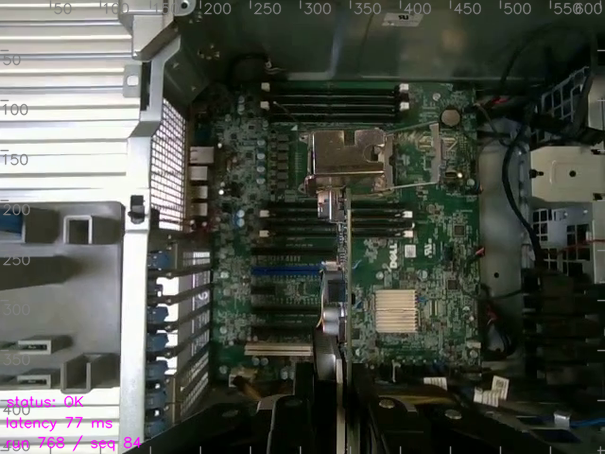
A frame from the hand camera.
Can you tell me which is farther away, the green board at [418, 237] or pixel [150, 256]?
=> The green board at [418, 237] is more distant.
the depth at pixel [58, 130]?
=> Close to 433 millimeters.
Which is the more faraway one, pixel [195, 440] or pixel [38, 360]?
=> Pixel [38, 360], by depth.
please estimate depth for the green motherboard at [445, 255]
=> 395 millimeters.
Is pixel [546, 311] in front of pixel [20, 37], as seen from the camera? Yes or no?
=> Yes
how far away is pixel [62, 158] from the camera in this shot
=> 431 millimeters, roughly.
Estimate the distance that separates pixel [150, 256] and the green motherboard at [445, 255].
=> Best guess: 291 millimeters.
